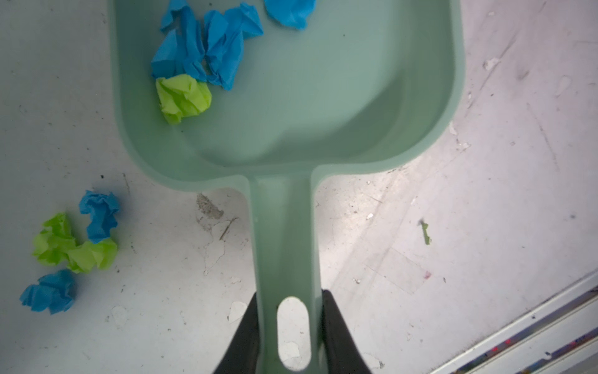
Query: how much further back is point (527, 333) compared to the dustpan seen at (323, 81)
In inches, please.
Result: Around 1.5 inches.
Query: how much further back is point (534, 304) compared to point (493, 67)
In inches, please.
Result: Around 1.1 inches.
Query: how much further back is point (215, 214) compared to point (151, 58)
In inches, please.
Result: Around 1.0 inches.
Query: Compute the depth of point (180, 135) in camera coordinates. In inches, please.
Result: Around 4.5 inches.
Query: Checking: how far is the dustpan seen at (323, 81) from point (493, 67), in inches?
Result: Around 3.5 inches.
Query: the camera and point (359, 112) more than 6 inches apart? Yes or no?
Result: No.
